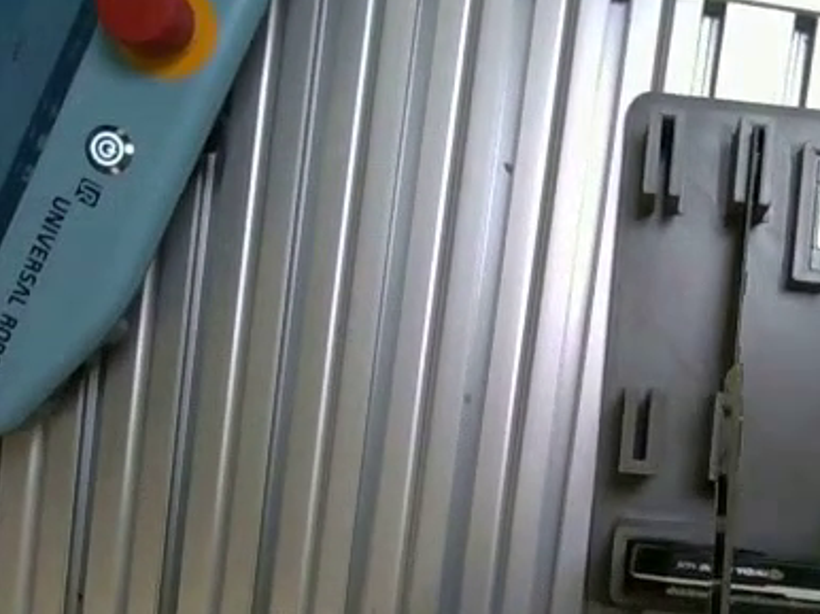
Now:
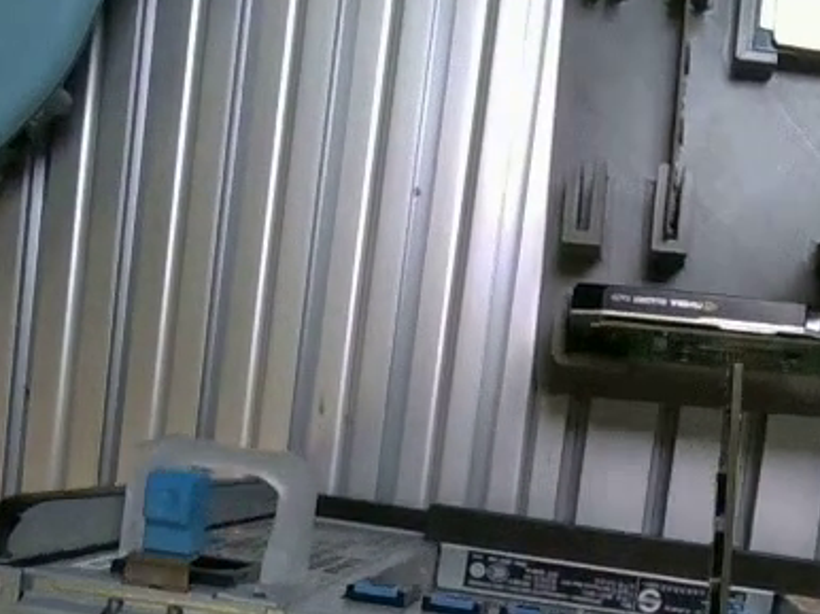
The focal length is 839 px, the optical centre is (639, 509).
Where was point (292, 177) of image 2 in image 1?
[343, 390]
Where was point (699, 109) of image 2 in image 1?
[754, 324]
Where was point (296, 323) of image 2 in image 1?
[347, 536]
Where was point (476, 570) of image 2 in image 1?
out of view
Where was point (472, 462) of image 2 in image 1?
out of view
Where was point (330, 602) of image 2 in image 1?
out of view
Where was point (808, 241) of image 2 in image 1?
out of view
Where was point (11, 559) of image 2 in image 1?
out of view
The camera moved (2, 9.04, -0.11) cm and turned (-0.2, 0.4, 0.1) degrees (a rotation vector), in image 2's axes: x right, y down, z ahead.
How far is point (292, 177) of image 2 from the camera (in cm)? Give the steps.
Same point in image 1: (343, 390)
Lens distortion: small
Without the rotation = (343, 390) rotated by (0.2, -0.4, -0.1) degrees = (336, 387)
Disparity in y = 387 − 177 = 210 px
Pixels from centre = 387 − 509 = -122 px
Depth = (focal length × move down − pixels from centre × move ahead) ÷ disparity = (839 × 9.04 − (-122) × (-0.11)) ÷ 210 = (7584.56 − 13.42) ÷ 210 = 7571.14 ÷ 210 = 36.1 cm
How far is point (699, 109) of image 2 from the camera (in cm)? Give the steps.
Same point in image 1: (754, 324)
Lens distortion: small
Without the rotation = (754, 324) rotated by (0.2, -0.4, -0.1) degrees = (748, 321)
Disparity in y = 321 − 109 = 212 px
Pixels from centre = 321 − 509 = -188 px
Depth = (focal length × move down − pixels from centre × move ahead) ÷ disparity = (839 × 9.04 − (-188) × (-0.11)) ÷ 212 = (7584.56 − 20.68) ÷ 212 = 7563.88 ÷ 212 = 35.7 cm
